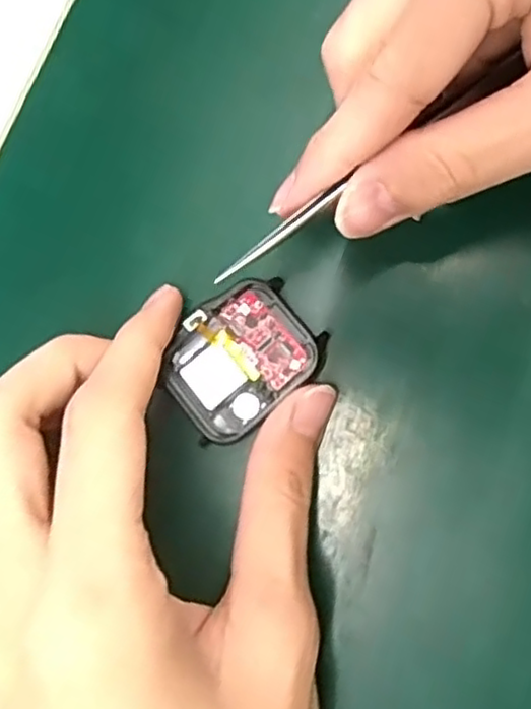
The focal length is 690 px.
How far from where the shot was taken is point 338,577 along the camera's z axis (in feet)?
0.692

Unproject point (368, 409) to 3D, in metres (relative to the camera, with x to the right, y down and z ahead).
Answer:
(0.033, 0.016, 0.217)

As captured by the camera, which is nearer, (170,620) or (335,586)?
(170,620)

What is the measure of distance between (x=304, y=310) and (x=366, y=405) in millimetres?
36

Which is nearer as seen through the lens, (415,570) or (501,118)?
(501,118)

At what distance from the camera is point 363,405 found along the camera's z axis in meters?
0.217

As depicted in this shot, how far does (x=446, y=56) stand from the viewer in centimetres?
15.1

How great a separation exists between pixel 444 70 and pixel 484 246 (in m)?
0.075

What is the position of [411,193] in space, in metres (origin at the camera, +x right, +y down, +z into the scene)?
(0.038, -0.042, 0.172)

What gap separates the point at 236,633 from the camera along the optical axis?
0.185 metres

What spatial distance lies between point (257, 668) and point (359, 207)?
0.116 metres

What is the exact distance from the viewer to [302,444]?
20.5 centimetres

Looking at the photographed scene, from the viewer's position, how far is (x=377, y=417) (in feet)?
0.709

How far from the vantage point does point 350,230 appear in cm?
18.1

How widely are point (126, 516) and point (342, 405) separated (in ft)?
0.242

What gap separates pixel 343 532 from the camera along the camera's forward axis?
213 millimetres

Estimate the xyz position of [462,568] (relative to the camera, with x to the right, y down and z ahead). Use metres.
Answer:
(0.059, 0.061, 0.210)

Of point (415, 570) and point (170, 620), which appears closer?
point (170, 620)

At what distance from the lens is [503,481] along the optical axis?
21.1 centimetres

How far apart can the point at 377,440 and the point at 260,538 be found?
0.046m

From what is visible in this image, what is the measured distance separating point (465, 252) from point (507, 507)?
79 mm
